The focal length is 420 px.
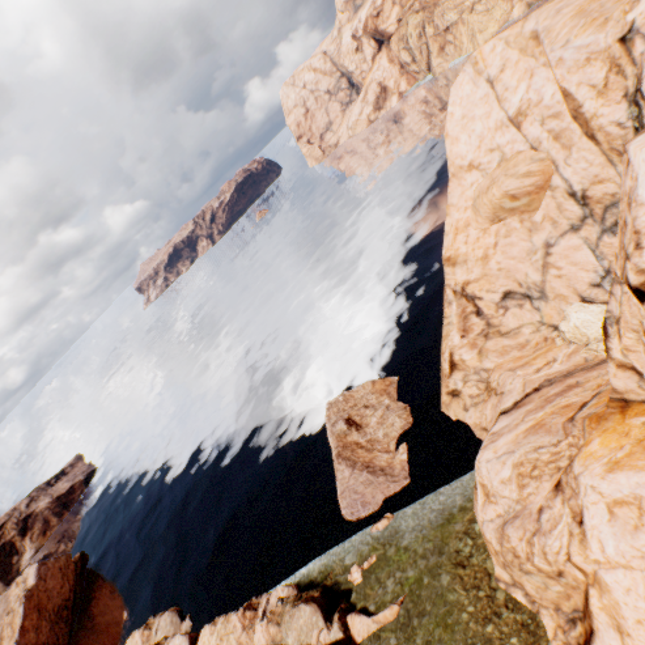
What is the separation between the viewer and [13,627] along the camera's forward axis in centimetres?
4545

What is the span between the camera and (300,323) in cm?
6692

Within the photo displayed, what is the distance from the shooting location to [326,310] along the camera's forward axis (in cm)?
6378

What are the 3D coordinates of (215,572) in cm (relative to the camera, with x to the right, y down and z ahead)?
(-1054, 2440, 3961)

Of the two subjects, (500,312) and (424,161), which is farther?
(424,161)

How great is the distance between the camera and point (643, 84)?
17249 mm

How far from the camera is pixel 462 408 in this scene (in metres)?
33.5

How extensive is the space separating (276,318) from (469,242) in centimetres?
4746

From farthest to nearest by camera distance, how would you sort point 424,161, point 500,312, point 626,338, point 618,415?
1. point 424,161
2. point 500,312
3. point 618,415
4. point 626,338

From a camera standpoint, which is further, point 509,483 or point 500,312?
point 500,312

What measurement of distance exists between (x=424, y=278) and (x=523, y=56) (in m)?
29.2

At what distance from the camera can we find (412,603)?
23.7 metres

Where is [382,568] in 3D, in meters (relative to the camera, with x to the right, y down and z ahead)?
(3.82, 16.05, 27.33)

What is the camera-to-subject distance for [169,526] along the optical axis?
5080 cm

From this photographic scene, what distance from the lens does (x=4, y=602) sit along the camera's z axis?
166 feet

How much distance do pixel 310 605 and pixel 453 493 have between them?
11.8 meters

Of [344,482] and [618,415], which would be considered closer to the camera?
[618,415]

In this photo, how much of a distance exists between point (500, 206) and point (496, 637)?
77.6 feet

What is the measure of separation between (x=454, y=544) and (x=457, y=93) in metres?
28.9

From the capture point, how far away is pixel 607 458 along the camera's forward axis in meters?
15.7

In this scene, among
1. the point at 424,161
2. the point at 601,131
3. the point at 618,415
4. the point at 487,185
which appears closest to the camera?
the point at 618,415

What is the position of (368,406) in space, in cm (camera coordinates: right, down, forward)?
(425, 812, 4057)

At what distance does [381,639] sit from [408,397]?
779 inches
